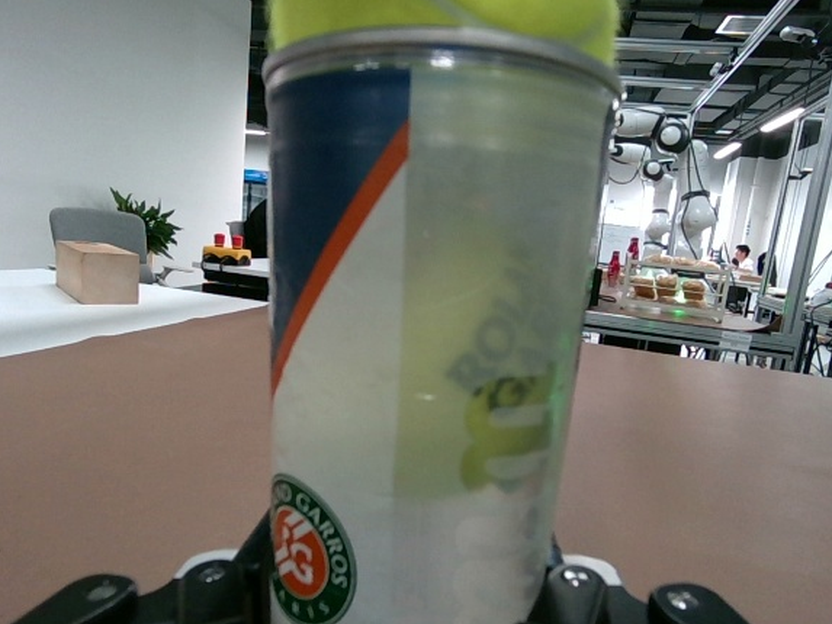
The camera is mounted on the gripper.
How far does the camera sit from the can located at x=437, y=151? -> 89 millimetres.
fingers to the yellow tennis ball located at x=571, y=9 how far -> 140 millimetres.
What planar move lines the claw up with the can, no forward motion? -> 9 millimetres to the right, 97 millimetres up.
